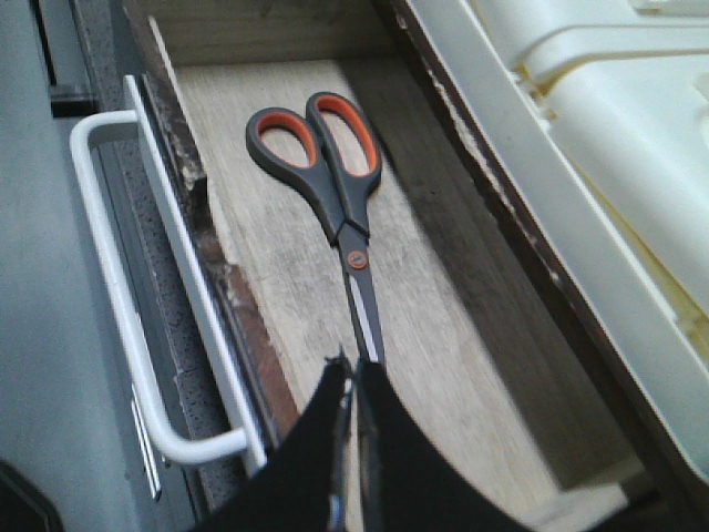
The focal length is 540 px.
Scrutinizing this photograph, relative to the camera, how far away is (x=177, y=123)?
0.219 meters

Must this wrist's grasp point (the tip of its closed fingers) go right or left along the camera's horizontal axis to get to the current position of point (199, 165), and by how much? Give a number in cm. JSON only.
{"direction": "left", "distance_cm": 6.1}

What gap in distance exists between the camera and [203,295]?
19.8 centimetres

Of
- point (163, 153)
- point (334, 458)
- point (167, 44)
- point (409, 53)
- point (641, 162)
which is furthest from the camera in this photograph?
point (167, 44)

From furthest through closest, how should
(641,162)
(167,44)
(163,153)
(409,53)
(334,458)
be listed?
(167,44)
(409,53)
(163,153)
(641,162)
(334,458)

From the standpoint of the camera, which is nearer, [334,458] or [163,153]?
[334,458]

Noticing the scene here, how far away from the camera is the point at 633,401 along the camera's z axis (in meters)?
0.193

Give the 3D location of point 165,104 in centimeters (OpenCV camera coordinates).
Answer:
(-7.5, -6.0, 22.2)

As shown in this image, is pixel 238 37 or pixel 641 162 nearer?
pixel 641 162

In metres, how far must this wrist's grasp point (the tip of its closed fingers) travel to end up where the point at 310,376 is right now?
0.150

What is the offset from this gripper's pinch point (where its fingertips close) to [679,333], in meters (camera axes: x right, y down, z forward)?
(0.102, -0.006, 0.060)

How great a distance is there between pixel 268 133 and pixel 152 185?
115 mm

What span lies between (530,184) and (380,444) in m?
0.159

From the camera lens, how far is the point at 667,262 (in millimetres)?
185

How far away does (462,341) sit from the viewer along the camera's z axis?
0.299 m

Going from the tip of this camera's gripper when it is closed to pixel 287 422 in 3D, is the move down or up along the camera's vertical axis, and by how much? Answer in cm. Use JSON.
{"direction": "down", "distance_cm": 2.3}

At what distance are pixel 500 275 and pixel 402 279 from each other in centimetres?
6.6

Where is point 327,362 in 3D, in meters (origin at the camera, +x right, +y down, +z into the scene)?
(-0.011, 0.053, 0.263)

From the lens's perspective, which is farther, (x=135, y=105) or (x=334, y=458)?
(x=135, y=105)

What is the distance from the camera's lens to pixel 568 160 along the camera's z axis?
0.206 meters

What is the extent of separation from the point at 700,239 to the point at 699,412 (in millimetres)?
55

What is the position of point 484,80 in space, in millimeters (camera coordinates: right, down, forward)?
(56, -72, 229)

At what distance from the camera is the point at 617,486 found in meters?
0.221

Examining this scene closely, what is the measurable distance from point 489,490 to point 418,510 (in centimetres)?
22.1

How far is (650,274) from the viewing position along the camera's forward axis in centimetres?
18.9

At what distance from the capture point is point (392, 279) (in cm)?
30.5

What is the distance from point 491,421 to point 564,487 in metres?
0.045
